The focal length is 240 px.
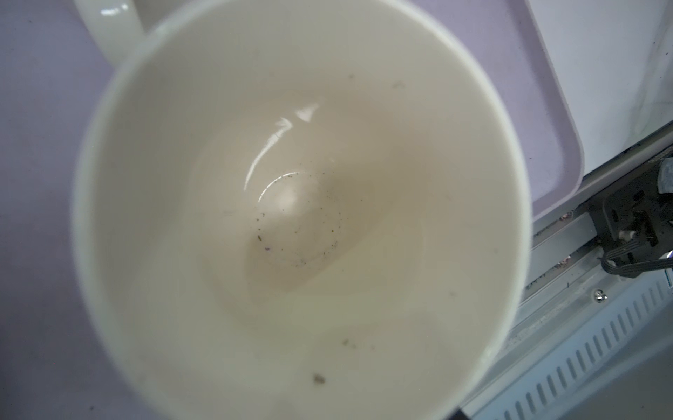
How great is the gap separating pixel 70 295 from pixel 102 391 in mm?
46

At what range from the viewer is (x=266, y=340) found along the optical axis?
71 mm

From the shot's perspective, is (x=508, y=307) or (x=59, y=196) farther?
(x=59, y=196)

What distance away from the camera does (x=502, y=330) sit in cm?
4.9

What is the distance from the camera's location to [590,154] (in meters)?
0.205

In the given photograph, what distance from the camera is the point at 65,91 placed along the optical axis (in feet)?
0.391

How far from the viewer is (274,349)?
0.224ft

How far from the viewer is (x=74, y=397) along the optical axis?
112 mm

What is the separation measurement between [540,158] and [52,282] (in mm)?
317

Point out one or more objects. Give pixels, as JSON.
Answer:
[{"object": "dust-specked cream cup", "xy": [298, 218]}]

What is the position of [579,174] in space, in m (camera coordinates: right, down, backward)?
(0.191, -0.022, -0.183)

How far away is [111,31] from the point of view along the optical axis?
0.244 feet

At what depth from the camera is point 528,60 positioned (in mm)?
191

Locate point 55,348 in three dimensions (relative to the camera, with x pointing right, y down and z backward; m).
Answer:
(-0.131, 0.064, -0.112)

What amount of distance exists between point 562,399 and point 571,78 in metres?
0.247

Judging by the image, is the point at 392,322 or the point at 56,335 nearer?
the point at 392,322

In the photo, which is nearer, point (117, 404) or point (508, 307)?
point (508, 307)
